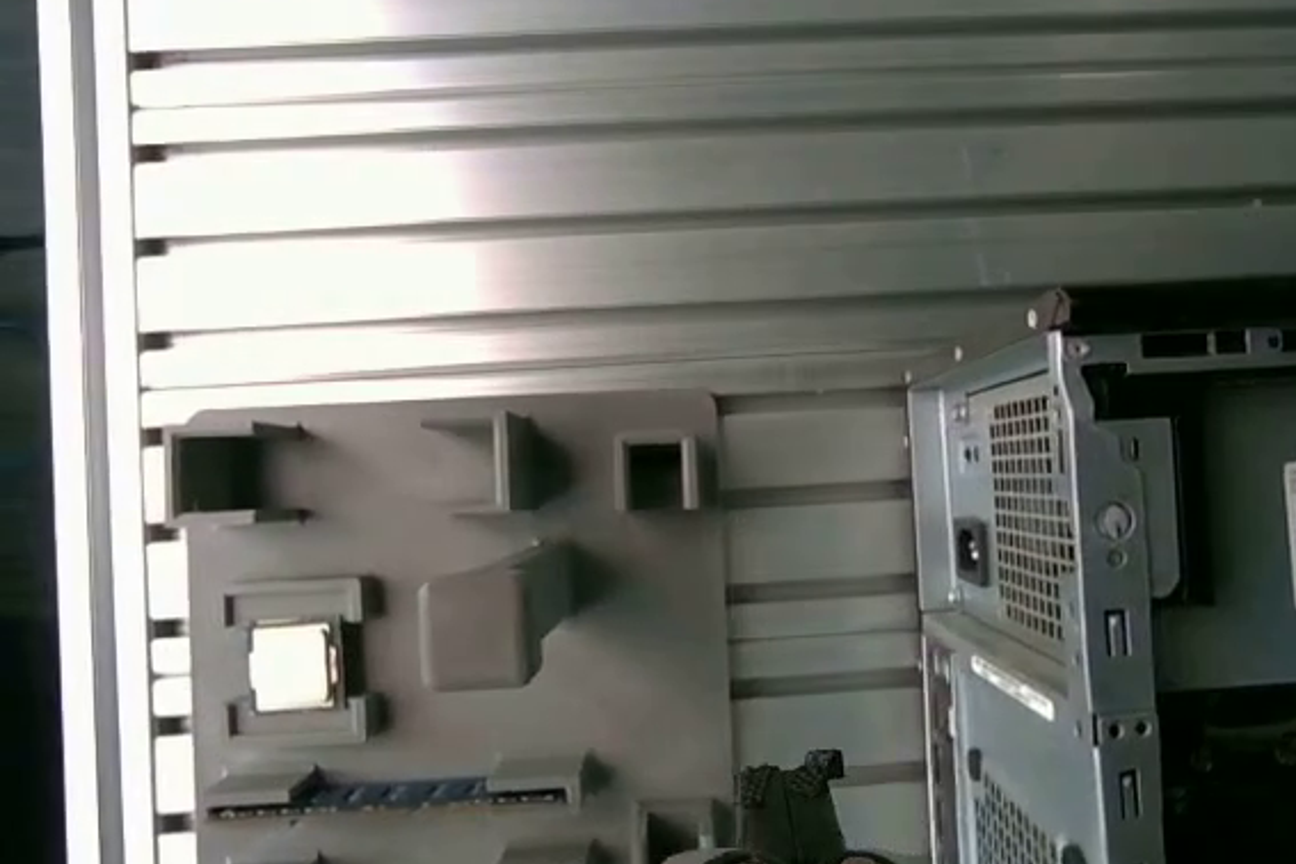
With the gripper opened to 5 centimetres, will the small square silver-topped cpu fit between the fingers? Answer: yes
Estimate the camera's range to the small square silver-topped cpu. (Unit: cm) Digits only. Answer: 35.5
